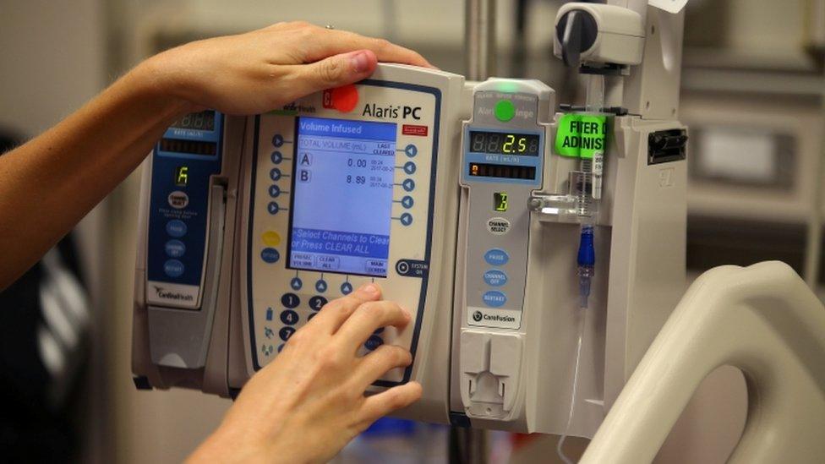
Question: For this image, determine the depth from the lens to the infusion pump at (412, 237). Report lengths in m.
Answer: Around 1.083m

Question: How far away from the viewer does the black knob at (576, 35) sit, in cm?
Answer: Around 103.8cm

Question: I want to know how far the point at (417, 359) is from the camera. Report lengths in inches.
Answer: Around 42.7in

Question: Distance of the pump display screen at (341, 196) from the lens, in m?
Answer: Around 1.096m

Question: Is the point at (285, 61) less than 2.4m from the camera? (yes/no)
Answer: Yes

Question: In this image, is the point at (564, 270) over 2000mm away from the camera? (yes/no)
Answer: No

